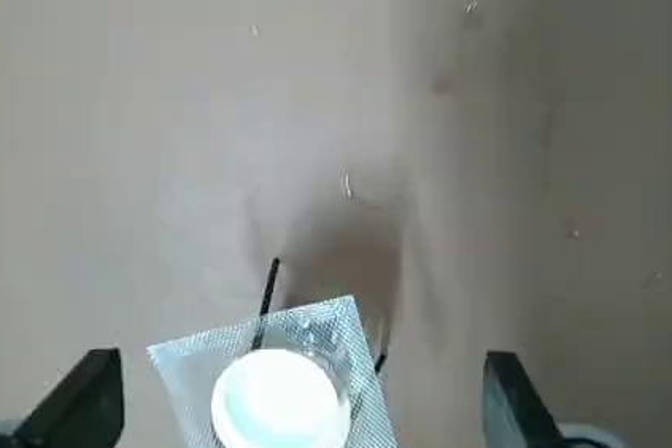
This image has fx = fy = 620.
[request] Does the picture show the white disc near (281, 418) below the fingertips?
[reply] Yes.
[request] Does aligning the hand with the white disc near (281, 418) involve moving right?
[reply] No.
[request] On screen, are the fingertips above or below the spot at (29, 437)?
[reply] Above.
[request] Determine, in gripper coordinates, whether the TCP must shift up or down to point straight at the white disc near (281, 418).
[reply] Down.
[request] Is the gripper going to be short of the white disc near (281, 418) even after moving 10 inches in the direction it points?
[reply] No.
